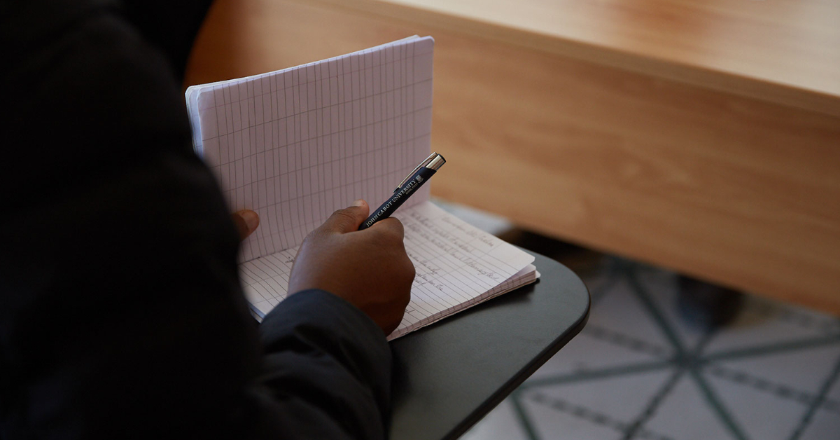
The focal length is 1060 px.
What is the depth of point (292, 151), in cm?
79.3
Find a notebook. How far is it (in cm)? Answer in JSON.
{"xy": [341, 164], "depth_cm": 82.4}
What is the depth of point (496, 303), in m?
0.78
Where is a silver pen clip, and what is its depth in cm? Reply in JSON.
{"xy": [425, 162], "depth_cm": 77.7}
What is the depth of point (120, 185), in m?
0.52
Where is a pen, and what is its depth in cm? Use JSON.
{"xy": [406, 188], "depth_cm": 76.7}
